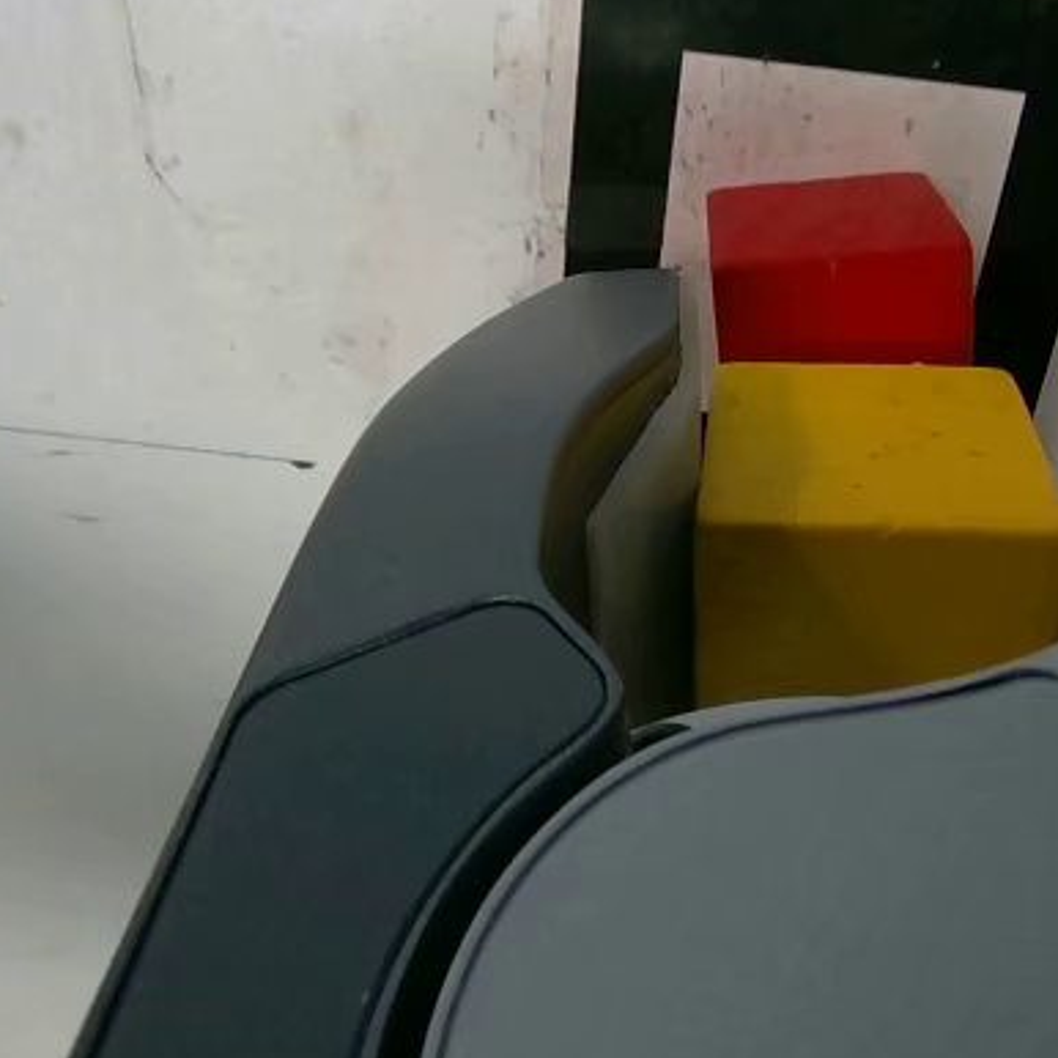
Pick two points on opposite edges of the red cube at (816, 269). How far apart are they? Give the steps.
Actual size ≈ 4.0 cm
Endpoints: (711, 269), (974, 269)
Size in the image = 974 - 711 = 263 px
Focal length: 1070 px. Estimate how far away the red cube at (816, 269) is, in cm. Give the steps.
Depth = focal length × actual size / size in the image = 1070 × 4.0 / 263 = 16.3 cm
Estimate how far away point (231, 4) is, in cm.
18.3
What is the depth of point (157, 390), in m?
0.22
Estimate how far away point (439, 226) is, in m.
0.20
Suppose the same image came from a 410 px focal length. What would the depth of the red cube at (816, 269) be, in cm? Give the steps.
Depth = focal length × actual size / size in the image = 410 × 4.0 / 263 = 6.2 cm
